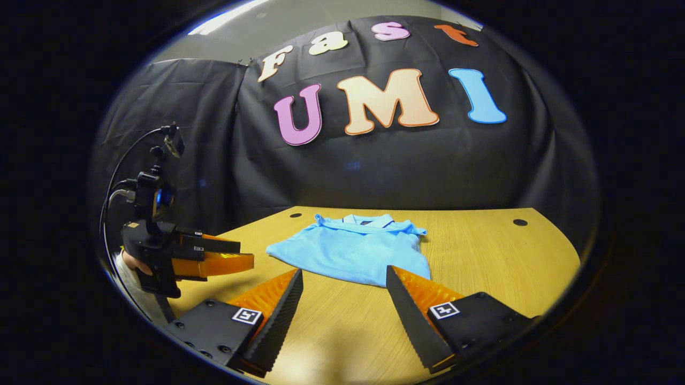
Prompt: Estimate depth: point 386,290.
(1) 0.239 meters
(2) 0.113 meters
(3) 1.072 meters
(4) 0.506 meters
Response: (1)

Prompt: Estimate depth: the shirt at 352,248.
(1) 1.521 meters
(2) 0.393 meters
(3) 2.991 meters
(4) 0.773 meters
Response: (2)

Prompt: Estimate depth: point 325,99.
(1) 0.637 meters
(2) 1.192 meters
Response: (1)

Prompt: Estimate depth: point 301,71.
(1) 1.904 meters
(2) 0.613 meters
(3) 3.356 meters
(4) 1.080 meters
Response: (2)

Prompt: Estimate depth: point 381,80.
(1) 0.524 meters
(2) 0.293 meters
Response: (1)

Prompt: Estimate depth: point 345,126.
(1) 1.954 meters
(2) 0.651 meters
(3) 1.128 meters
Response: (2)

